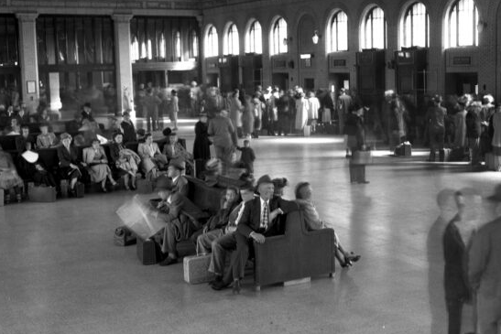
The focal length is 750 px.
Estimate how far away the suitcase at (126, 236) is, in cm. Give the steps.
Edges: (114, 237), (136, 237)
Actual span ≈ 30.3 cm
Span in pixels = 136 - 114 = 22 px
Depth = focal length × actual span / span in pixels = 750 × 30.3 / 22 = 1033.0 cm
